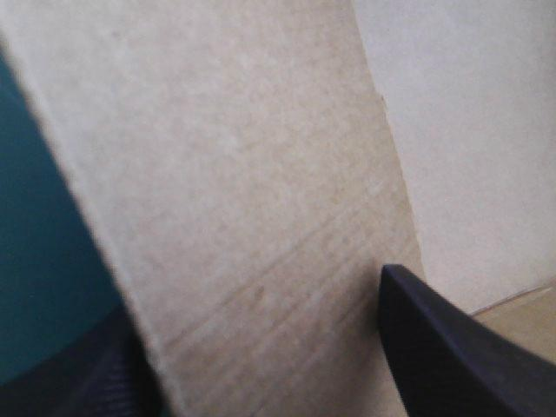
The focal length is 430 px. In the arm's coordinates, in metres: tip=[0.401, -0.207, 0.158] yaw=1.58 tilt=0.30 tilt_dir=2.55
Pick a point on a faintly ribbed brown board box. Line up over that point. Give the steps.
Faintly ribbed brown board box: pixel (244, 174)
Where the gripper would land: (280, 299)
Error right in the image ≈ -0.011 m
Error up in the image ≈ 0.037 m
Image right, in the arm's axes = (cos(yaw), sin(yaw)) = (cos(1.58), sin(1.58)) = (-0.009, 1.000)
Image up, in the arm's axes = (-sin(yaw), cos(yaw)) = (-1.000, -0.009)
Move = error right × image right + error up × image up = -0.011 × (-0.009, 1.000) + 0.037 × (-1.000, -0.009) = (-0.037, -0.011) m
New position = tip + move = (0.401, -0.207) + (-0.037, -0.011) = (0.364, -0.218) m
Distance to move = √((-0.037)² + (-0.011)²) = 0.039 m
Lined up to begin with (within 0.02 m)? 0.039 ≥ 0.02, so no
